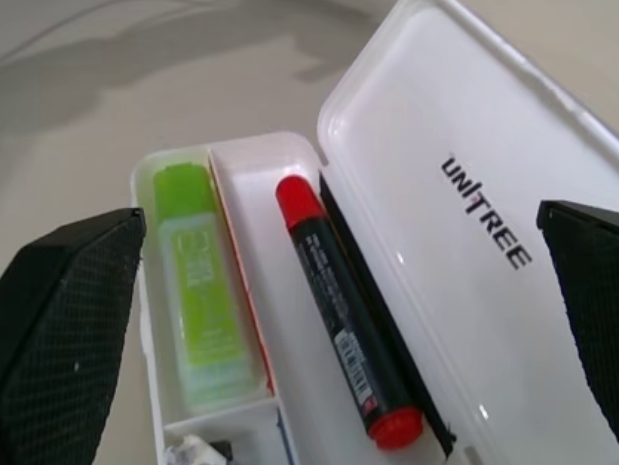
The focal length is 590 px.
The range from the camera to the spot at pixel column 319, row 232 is 22.9 cm.
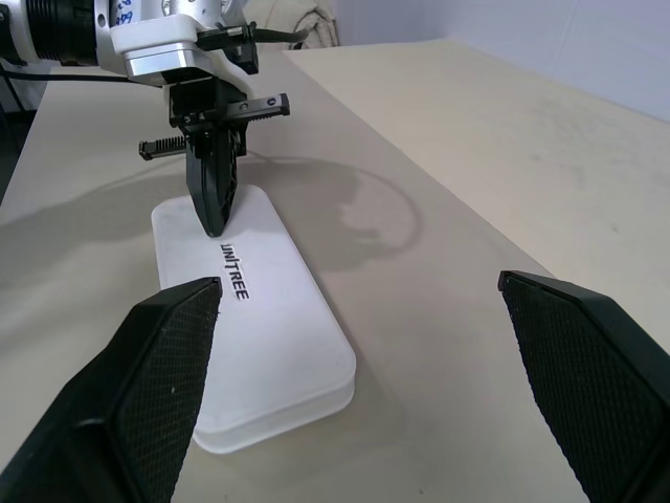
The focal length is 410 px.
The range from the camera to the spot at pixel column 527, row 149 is 45.7 cm.
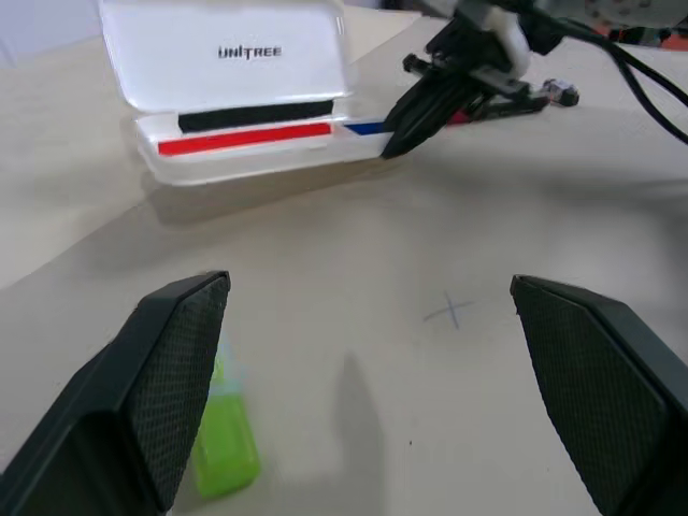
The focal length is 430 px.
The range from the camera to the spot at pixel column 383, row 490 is 15.8 cm.
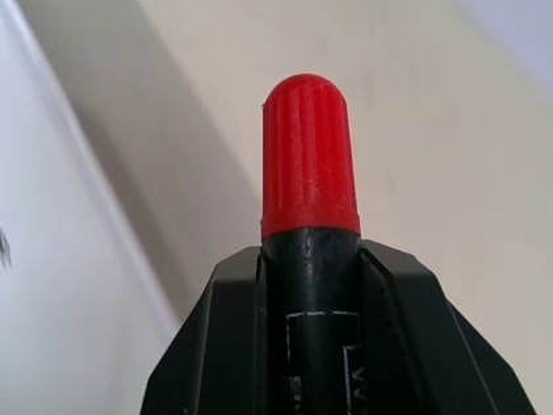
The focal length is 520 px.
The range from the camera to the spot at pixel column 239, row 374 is 6.1 cm.
